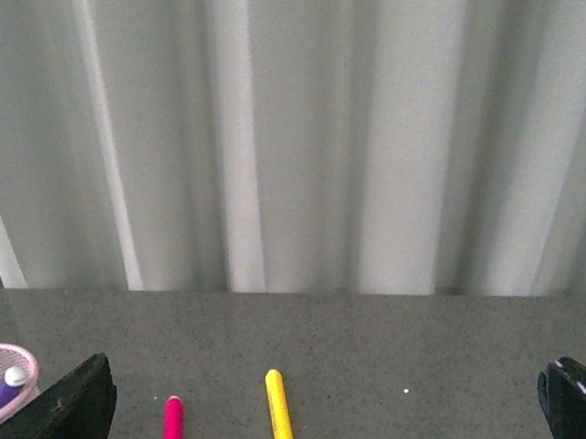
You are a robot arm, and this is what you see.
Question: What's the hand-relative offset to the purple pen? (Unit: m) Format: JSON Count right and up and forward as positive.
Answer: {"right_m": -0.191, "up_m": -0.187, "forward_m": 0.194}

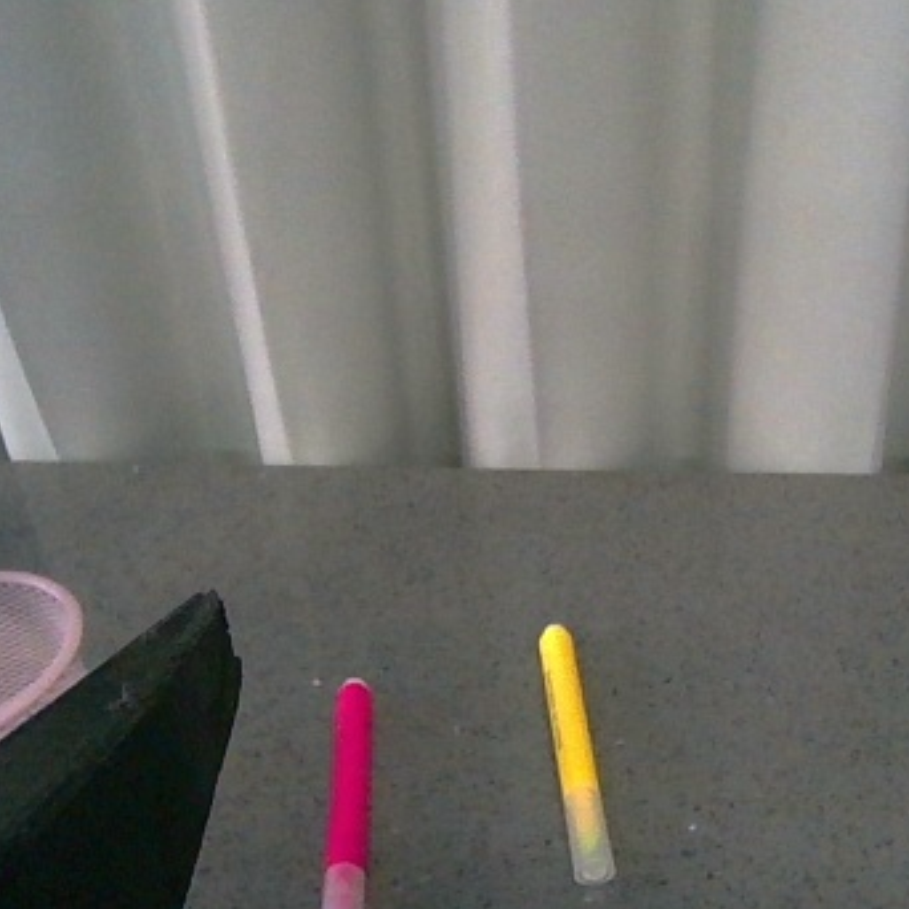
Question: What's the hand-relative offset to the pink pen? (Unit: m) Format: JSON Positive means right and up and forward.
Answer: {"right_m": -0.100, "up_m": -0.284, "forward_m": 0.249}

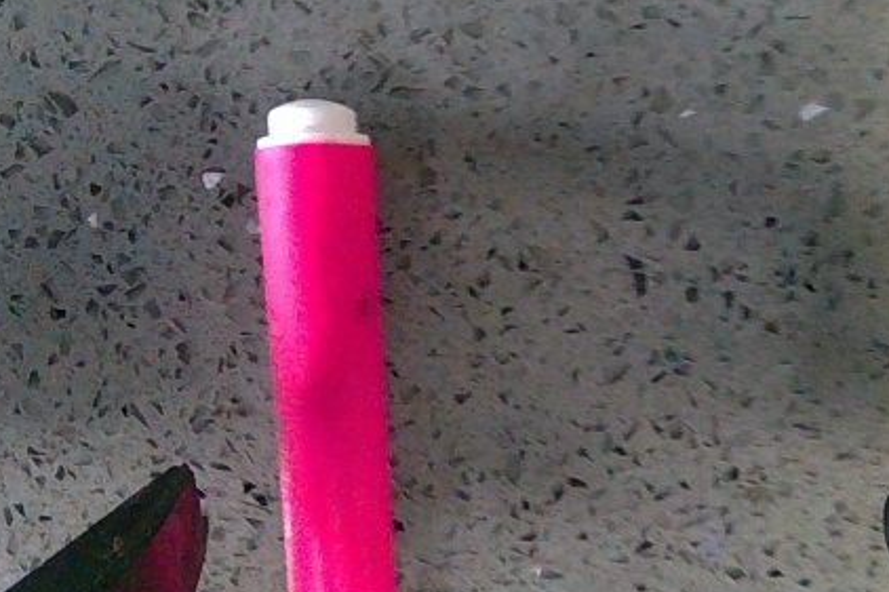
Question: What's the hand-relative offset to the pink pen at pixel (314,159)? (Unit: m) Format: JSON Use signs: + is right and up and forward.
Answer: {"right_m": -0.027, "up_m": 0.032, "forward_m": 0.027}

